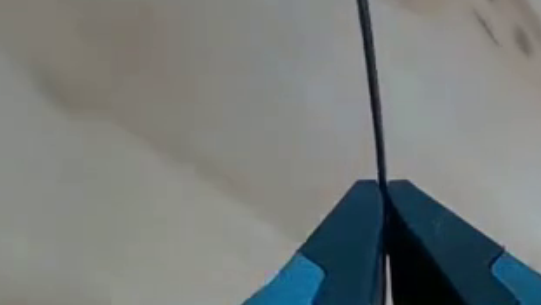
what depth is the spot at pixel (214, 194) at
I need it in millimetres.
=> I'd say 149 millimetres.
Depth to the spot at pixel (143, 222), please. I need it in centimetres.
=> 15 centimetres.
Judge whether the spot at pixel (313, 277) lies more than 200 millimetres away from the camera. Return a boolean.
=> false
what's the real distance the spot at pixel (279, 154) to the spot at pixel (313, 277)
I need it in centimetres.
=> approx 8 centimetres
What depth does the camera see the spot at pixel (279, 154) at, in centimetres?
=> Roughly 15 centimetres from the viewpoint.
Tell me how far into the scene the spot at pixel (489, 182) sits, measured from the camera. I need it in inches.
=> About 7 inches from the camera.
